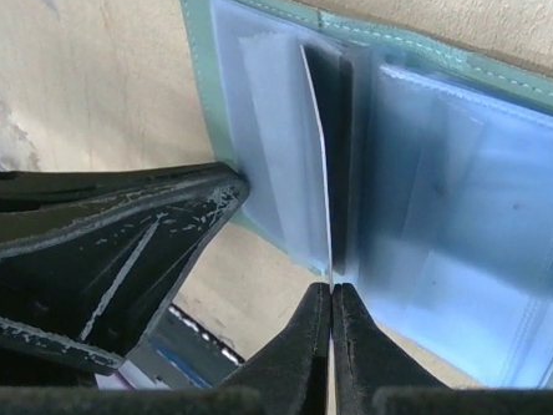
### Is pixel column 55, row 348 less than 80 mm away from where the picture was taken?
no

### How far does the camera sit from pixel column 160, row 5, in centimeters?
roughly 20.8 cm

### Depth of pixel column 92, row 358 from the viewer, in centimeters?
roughly 19.3 cm

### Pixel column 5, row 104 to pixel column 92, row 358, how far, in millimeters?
roughly 256 mm

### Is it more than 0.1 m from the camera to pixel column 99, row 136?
yes

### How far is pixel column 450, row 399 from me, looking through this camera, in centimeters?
roughly 3.2 cm

